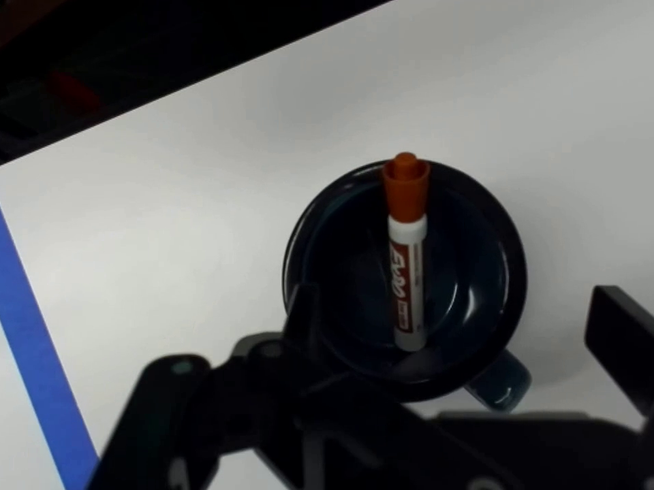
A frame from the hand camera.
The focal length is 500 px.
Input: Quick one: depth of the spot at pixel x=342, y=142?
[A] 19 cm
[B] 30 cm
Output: [B]
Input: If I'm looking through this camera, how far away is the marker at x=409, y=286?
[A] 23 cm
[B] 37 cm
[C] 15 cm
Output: [A]
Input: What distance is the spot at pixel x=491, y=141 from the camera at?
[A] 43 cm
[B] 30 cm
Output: [B]
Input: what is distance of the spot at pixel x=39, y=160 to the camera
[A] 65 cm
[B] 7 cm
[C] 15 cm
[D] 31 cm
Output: [D]
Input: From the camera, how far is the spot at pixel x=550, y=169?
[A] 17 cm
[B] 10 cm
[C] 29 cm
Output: [C]
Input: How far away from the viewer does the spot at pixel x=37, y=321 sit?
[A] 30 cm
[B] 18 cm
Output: [A]
